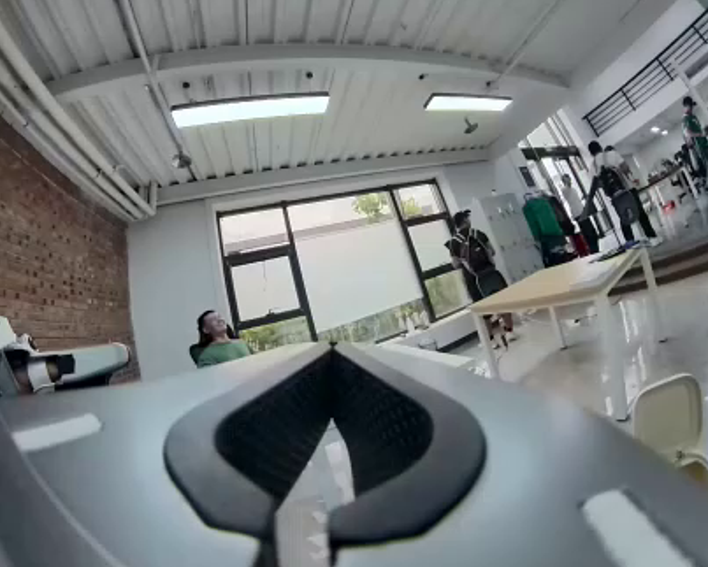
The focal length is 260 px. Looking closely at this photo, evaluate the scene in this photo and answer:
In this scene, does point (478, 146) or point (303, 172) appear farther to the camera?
point (478, 146)

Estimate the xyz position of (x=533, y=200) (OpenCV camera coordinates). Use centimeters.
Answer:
(315.8, -128.1, 399.7)

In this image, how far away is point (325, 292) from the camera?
11.245 feet

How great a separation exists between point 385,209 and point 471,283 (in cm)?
164.1

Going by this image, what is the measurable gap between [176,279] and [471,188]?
4500 millimetres

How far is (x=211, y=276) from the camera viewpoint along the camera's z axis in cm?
288.2

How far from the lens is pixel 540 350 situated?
2295 mm

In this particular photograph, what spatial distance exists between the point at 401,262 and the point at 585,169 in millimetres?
5808

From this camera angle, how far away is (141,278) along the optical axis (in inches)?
101.99

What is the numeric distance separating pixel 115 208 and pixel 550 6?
484.4cm

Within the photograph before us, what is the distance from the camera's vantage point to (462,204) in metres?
3.914

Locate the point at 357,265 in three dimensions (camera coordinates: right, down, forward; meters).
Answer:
(0.050, -0.232, 3.595)

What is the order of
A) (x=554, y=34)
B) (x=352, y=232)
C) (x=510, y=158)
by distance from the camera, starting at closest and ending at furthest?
(x=554, y=34), (x=352, y=232), (x=510, y=158)

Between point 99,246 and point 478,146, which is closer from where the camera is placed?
point 99,246

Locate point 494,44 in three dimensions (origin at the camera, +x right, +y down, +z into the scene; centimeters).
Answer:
(142.6, -218.4, 170.7)

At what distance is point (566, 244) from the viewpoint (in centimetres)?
397.3

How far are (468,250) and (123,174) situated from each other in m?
3.936

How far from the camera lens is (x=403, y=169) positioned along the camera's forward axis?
363.1 centimetres

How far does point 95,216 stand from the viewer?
1.880 metres

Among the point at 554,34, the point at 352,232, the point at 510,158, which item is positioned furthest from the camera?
the point at 510,158

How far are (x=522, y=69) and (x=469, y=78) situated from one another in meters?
0.719

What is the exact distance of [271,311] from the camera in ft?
10.575

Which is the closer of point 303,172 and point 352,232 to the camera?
point 303,172
